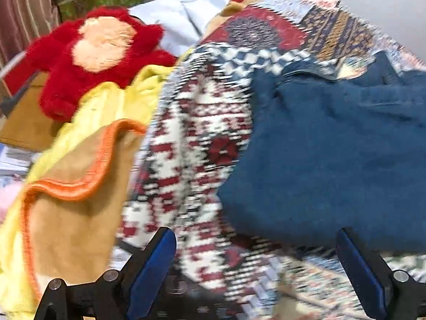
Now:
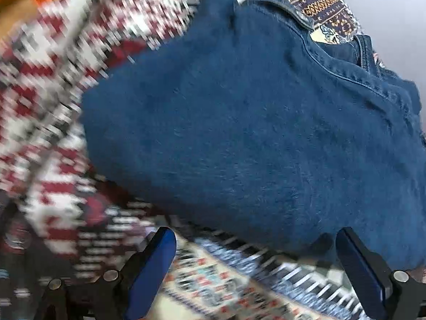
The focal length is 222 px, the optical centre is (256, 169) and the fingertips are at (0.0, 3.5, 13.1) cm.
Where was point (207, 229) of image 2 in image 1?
[312, 248]
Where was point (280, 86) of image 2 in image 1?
[332, 138]
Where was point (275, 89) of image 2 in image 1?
[329, 142]
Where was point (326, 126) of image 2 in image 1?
[374, 154]
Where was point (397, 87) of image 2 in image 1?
[423, 87]
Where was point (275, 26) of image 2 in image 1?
[312, 90]
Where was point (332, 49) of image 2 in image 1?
[360, 80]
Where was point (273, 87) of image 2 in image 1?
[327, 141]
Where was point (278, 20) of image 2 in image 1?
[312, 83]
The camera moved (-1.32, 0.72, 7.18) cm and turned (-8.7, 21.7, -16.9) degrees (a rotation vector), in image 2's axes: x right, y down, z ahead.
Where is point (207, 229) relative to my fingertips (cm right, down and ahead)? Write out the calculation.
Match in image 1: (312, 248)
Lens distortion: too large to triangulate
Depth ≈ 13.9 cm
Right of the camera ≈ -3.2 cm
Down from the camera ≈ 3.9 cm
Offset = (right, down, depth) - fingertips = (-3.2, 3.9, 13.9) - (0.0, 3.5, 13.1) = (-3.2, 0.4, 0.8) cm
If I closed now, would that point be between the fingertips? maybe
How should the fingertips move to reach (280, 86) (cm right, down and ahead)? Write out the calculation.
Match in image 1: (332, 138)
Lens distortion: too large to triangulate
Depth ≈ 15.0 cm
Right of the camera ≈ 1.7 cm
Down from the camera ≈ -6.0 cm
Offset = (right, down, depth) - fingertips = (1.7, -6.0, 15.0) - (0.0, 3.5, 13.1) = (1.7, -9.5, 1.9) cm
If I closed now, would that point be between the fingertips? no
